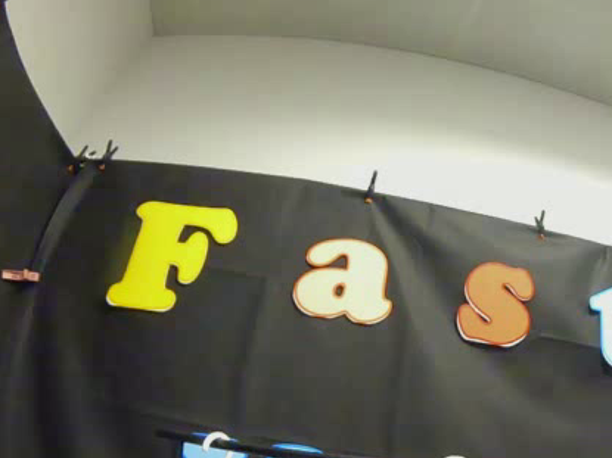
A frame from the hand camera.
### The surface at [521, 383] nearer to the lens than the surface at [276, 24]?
Yes.

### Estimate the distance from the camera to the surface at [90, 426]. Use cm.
Around 87.8 cm.

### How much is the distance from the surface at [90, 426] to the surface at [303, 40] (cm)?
Around 215.6 cm.

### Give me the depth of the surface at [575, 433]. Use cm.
Around 79.9 cm.

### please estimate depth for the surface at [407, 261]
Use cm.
Around 107.9 cm.

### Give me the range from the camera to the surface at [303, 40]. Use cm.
Around 233.0 cm.

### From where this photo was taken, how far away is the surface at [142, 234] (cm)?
Around 114.9 cm.

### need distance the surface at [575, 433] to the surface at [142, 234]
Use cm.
Around 116.0 cm.

